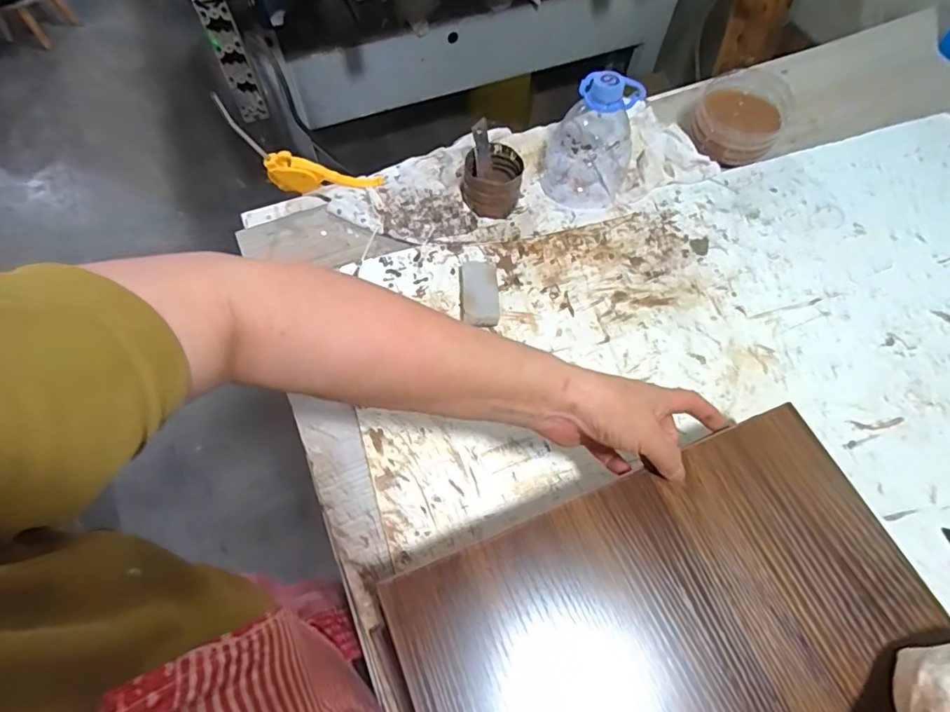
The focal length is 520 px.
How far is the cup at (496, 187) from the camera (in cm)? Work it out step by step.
Edges: (492, 142), (492, 218)
Physical size ≈ 8.5 cm
Size in the image = 218 − 142 = 76 px
Distance = focal length × physical size ÷ size in the image = 520 × 8.5 ÷ 76 = 58.2 cm
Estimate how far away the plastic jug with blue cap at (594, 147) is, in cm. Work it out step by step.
Edges: (608, 70), (574, 208)
Physical size ≈ 15.6 cm
Size in the image = √((608 − 574)² + (208 − 70)²) = 142 px
Distance = focal length × physical size ÷ size in the image = 520 × 15.6 ÷ 142 = 57.1 cm
